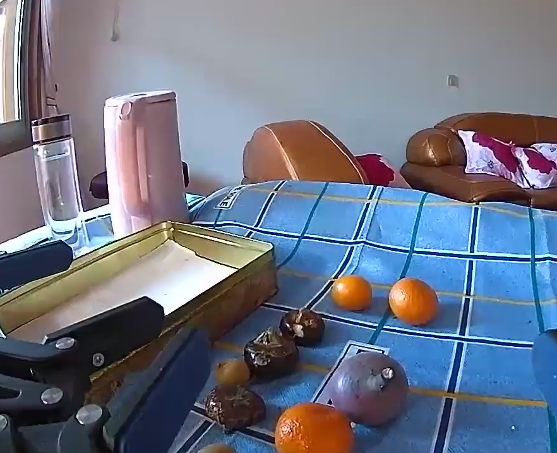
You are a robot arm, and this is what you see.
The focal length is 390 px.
far object pixel column 353, row 406 vs pixel column 534, row 52 - pixel column 534, row 52
true distance pixel column 534, row 52 to pixel column 552, row 313 - 3.5 metres
pixel column 485, row 29 depth - 2.5 metres
extra camera distance pixel column 453, row 126 compared to pixel column 424, row 333 - 2.3 metres
pixel column 405, row 143 z distance from camera - 2.8 metres
camera-to-pixel column 552, row 313 distance - 0.3 metres
